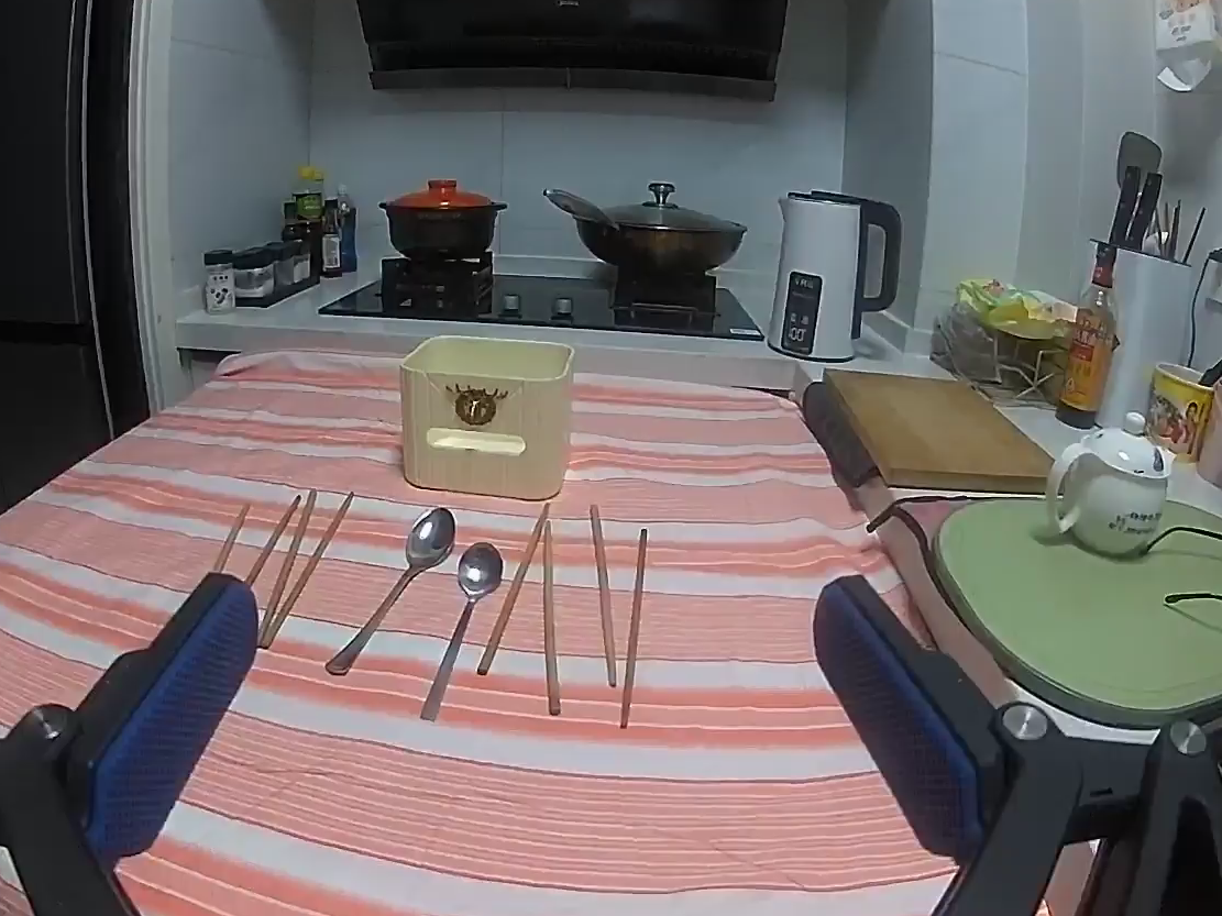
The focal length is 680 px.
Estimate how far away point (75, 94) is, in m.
0.933
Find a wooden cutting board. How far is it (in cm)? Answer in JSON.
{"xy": [926, 432], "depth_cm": 63.3}
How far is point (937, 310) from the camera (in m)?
0.993
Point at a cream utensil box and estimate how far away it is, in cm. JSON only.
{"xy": [486, 407], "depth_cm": 64.3}
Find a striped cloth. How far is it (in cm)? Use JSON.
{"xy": [712, 869], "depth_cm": 27.2}
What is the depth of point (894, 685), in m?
0.084
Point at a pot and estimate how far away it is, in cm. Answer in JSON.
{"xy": [645, 239], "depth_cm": 112.9}
